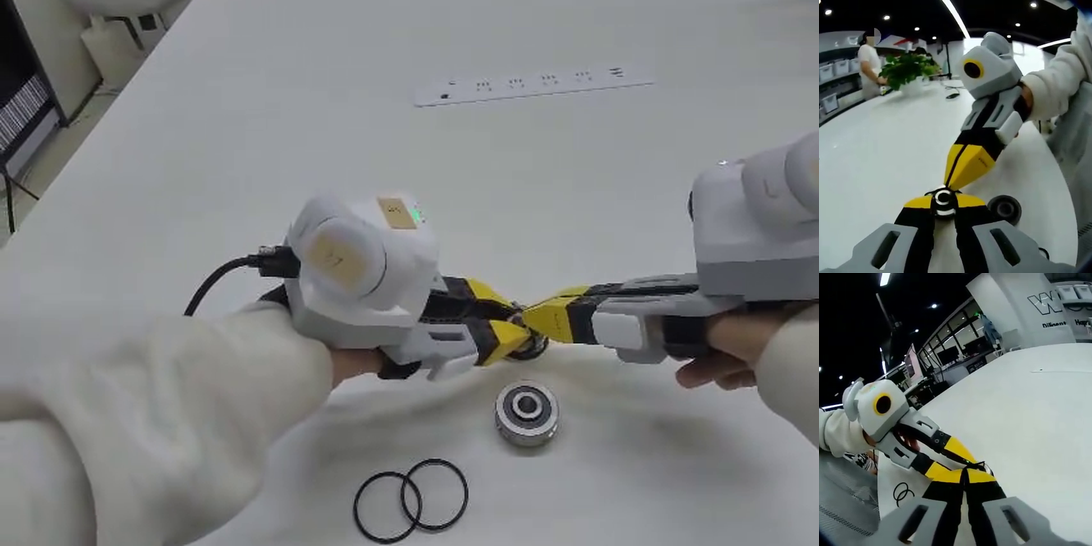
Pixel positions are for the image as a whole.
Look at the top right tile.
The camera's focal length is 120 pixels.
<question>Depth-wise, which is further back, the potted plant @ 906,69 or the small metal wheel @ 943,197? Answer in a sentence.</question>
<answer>That would be the potted plant.</answer>
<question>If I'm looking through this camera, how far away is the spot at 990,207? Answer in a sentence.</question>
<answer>That's 10.7 cm.</answer>
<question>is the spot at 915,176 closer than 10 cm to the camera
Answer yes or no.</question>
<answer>No</answer>
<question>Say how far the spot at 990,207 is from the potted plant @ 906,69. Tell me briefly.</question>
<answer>~71.4 cm</answer>
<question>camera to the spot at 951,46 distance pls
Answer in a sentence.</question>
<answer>Its depth is about 407.9 cm.</answer>
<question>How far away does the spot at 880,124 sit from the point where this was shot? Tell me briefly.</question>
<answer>Roughly 34.4 cm from the viewpoint.</answer>
